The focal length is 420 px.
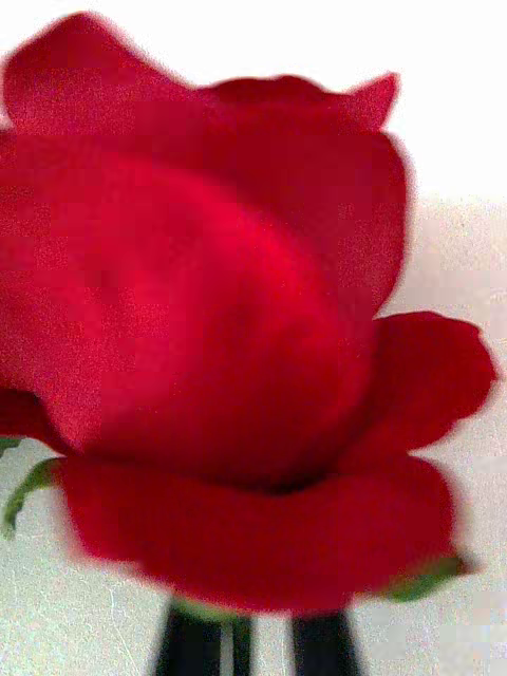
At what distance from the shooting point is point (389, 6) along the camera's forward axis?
101mm

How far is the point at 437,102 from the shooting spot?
4.03 inches

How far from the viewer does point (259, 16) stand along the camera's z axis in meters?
0.103

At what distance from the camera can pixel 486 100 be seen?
10.2 centimetres

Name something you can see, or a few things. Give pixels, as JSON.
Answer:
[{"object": "red bloom", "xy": [211, 317]}]

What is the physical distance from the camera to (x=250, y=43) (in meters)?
0.104

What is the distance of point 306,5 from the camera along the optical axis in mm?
103

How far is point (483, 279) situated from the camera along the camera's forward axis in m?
0.104

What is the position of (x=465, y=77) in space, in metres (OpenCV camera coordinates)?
(0.054, -0.065, 0.101)

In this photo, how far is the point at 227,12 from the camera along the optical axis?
0.103 metres
